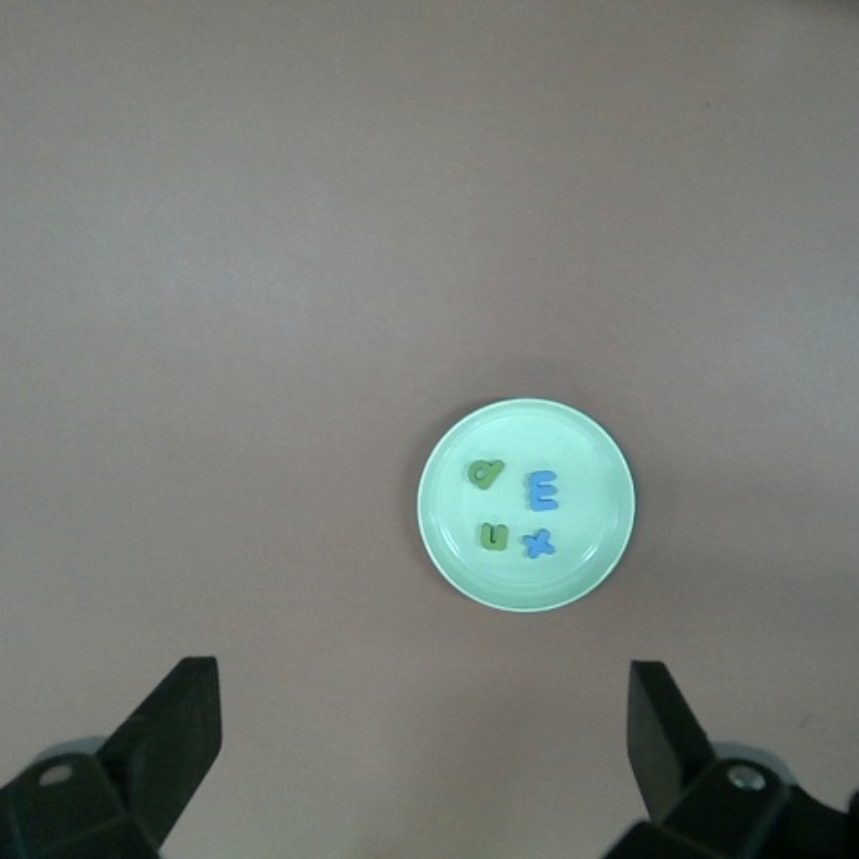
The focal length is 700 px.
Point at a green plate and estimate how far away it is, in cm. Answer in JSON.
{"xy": [527, 500], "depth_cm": 66.2}
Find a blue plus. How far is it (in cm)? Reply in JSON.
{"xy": [539, 544], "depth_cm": 66.0}
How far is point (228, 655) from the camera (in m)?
0.68
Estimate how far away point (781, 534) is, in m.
0.67
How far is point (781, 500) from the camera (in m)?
0.67
